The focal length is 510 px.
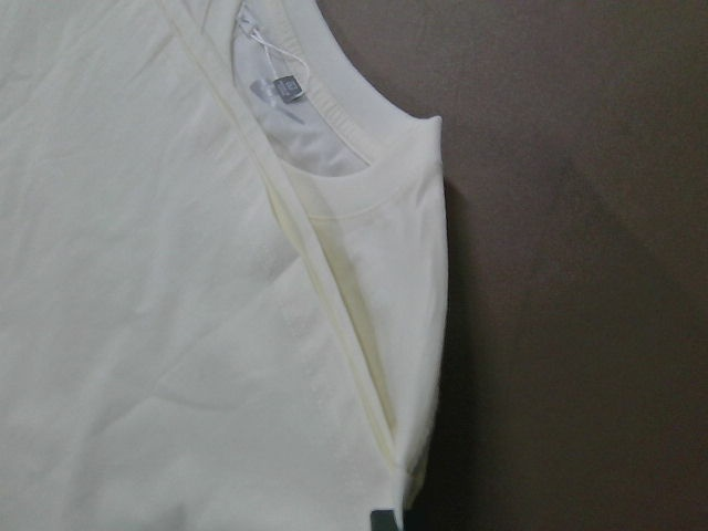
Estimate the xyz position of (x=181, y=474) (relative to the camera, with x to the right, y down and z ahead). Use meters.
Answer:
(-0.086, 0.105, 0.255)

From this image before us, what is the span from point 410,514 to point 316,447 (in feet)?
0.17

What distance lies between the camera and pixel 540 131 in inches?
8.92

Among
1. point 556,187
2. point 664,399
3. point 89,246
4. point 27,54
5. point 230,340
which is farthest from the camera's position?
point 27,54

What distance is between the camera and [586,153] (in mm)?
220

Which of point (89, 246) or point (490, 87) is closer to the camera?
point (490, 87)

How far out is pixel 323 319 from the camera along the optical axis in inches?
9.70

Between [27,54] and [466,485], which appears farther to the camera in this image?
[27,54]

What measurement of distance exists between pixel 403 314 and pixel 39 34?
30.8cm

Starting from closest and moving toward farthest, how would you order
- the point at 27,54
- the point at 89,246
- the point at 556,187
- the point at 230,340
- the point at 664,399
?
the point at 664,399, the point at 556,187, the point at 230,340, the point at 89,246, the point at 27,54

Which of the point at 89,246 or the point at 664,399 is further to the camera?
the point at 89,246

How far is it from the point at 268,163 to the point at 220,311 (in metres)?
0.08

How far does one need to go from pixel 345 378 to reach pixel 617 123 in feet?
0.54

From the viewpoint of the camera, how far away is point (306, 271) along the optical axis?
0.25 metres

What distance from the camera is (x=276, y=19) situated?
0.28 metres

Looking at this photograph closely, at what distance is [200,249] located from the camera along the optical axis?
0.27 meters

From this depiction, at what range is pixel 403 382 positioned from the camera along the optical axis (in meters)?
0.21

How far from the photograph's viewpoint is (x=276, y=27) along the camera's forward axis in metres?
0.28

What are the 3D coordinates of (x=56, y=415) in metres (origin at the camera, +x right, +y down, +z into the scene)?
(-0.165, 0.084, 0.283)

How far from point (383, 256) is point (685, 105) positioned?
0.14 metres

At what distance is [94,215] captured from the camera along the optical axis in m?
0.29

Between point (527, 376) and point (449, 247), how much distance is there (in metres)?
0.06

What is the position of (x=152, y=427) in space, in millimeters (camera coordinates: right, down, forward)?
(-105, 85, 264)
